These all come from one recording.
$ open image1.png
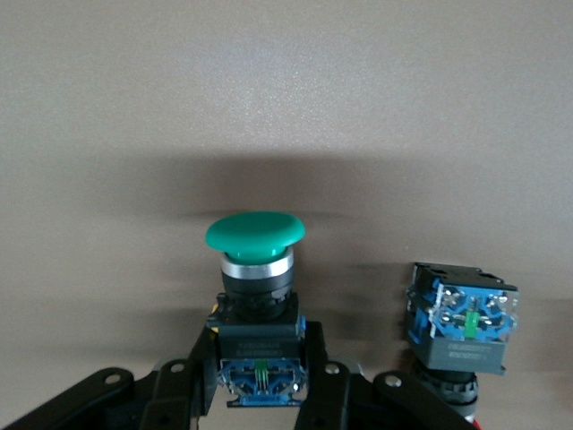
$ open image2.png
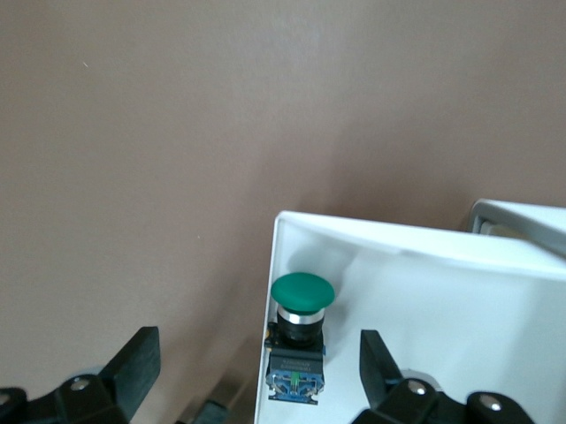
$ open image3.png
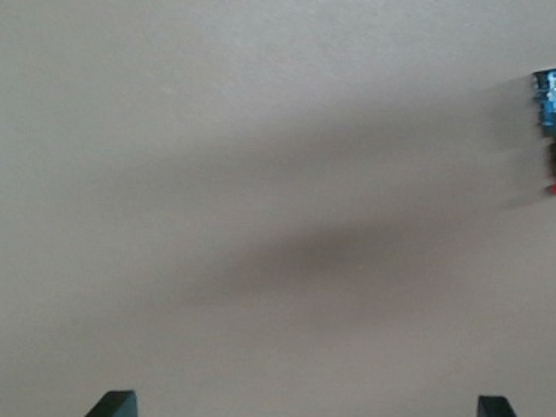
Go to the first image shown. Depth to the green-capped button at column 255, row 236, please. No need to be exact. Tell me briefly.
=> 127 millimeters, roughly.
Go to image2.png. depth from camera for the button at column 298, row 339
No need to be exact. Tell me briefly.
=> 209 millimeters, roughly.
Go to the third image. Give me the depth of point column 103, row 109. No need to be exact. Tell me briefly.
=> About 372 millimeters.
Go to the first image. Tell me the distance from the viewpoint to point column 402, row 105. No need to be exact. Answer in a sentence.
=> Point column 402, row 105 sits about 150 millimeters away.
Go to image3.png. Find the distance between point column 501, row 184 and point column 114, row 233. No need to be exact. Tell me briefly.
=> About 252 millimeters.
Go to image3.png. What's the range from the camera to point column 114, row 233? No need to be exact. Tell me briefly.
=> About 391 millimeters.
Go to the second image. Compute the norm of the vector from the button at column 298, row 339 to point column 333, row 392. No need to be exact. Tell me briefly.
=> About 69 millimeters, straight-line.
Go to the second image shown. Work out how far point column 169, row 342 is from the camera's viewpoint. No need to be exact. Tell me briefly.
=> About 335 millimeters from the camera.
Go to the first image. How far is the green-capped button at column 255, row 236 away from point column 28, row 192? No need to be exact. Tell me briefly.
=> Around 116 millimeters, point to point.
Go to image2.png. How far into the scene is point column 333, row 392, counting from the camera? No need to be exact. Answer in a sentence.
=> The camera is 245 millimeters from point column 333, row 392.
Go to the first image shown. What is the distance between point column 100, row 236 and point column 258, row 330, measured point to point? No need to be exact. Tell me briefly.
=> Close to 91 millimeters.
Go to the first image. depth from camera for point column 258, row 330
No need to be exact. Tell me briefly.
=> 132 millimeters or so.
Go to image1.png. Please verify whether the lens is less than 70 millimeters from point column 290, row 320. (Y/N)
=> N
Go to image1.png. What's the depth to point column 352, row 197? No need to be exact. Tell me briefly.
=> 159 millimeters, roughly.
